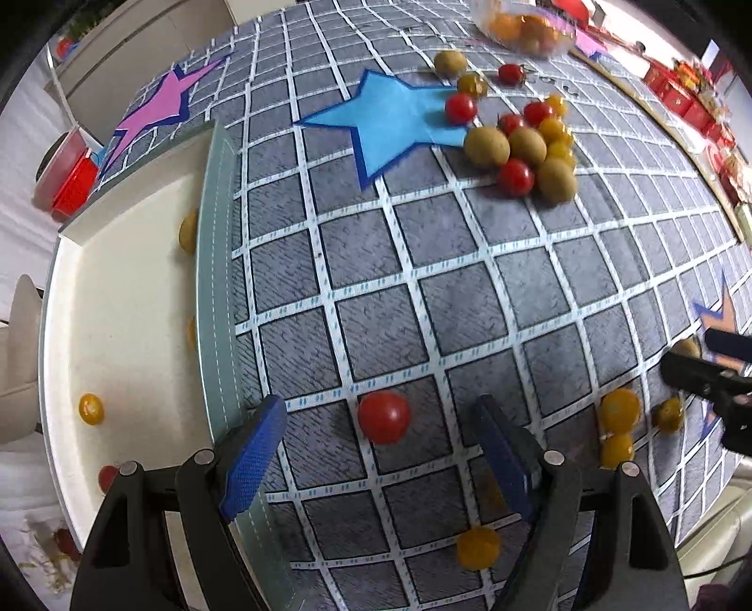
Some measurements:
The camera sees the bench at (423, 292) at a depth of 13.0cm.
A grasp on the red cherry tomato at (383, 417) requires a jaw opening of about 2.1cm.
